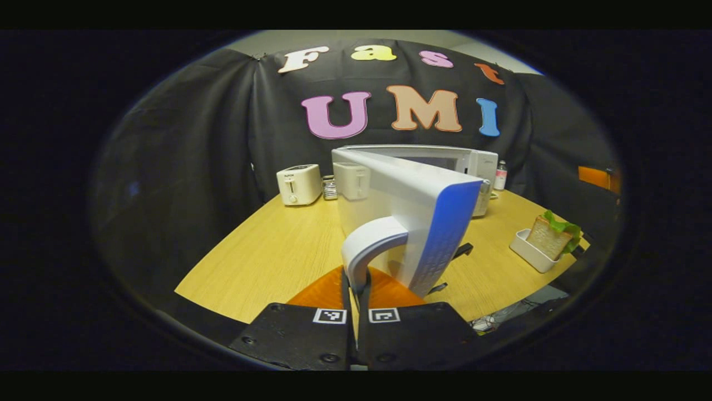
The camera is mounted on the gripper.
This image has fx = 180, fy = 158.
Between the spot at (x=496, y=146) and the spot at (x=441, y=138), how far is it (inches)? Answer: Around 14.3 inches, point to point.
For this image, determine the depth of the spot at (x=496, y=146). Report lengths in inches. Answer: Estimated at 27.7 inches.
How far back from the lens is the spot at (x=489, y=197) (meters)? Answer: 0.405 meters or so.
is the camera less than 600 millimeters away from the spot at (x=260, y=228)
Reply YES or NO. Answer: YES
